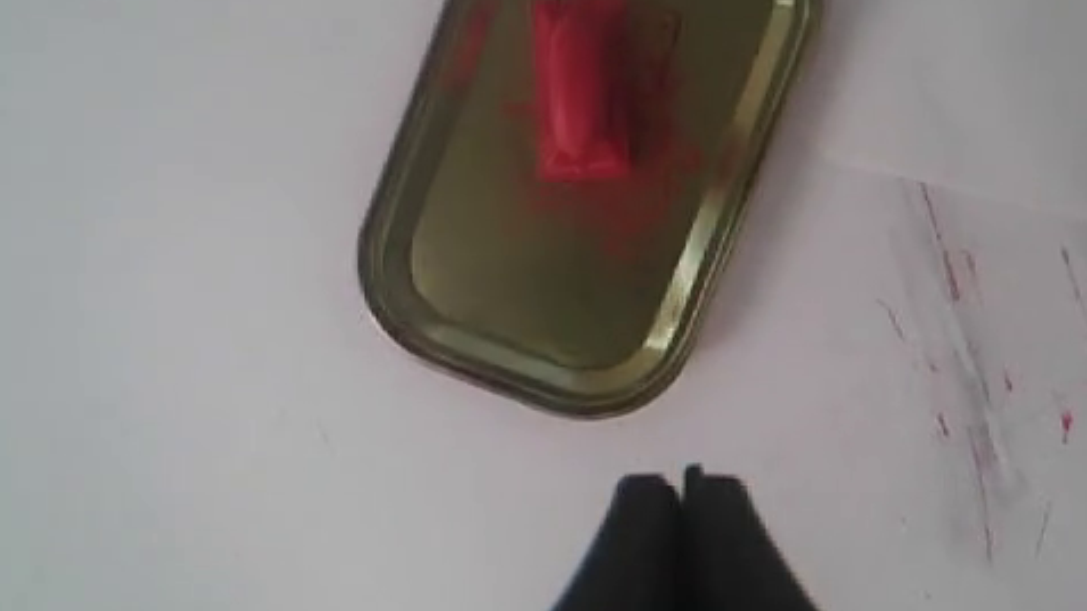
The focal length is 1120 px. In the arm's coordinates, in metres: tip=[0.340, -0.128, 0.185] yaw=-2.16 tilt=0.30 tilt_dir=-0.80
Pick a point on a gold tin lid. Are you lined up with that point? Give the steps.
Gold tin lid: at (554, 292)
Spot straight below the gripper: (627, 344)
Gap right in the image ≈ -0.018 m
Gap up in the image ≈ 0.013 m
Image right, in the arm's axes = (cos(yaw), sin(yaw)) = (cos(-2.16), sin(-2.16)) = (-0.556, -0.831)
Image up, in the arm's axes = (-sin(yaw), cos(yaw)) = (0.831, -0.556)
Move = gap right × image right + gap up × image up = -0.018 × (-0.556, -0.831) + 0.013 × (0.831, -0.556) = (0.021, 0.008) m
New position = tip + move = (0.340, -0.128) + (0.021, 0.008) = (0.361, -0.120) m
Length of the move = √(0.021² + 0.008²) = 0.022 m
Lined up (within 0.02 m)? 0.022 ≥ 0.02, so no
